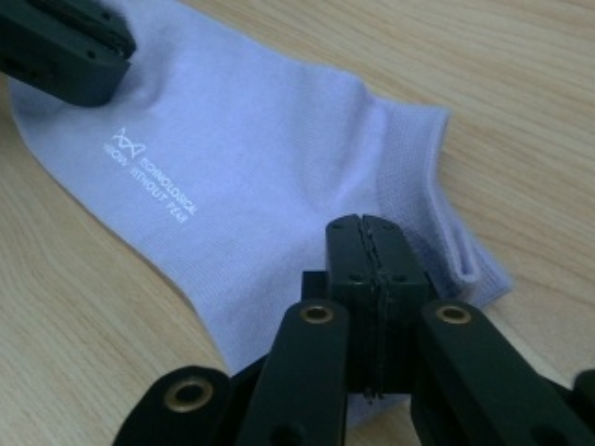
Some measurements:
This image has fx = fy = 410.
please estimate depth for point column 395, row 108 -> 108 mm
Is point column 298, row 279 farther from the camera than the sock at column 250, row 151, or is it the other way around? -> the sock at column 250, row 151
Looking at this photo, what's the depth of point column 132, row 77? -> 154 mm
